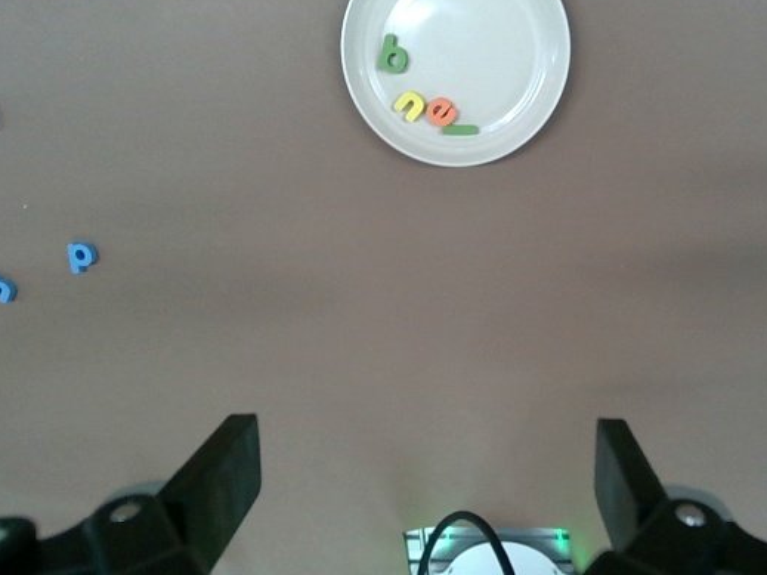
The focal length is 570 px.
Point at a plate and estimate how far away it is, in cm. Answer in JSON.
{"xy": [469, 5], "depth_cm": 50.1}
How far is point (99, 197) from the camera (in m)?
0.58
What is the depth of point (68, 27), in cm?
53.4
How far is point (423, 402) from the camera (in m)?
0.63
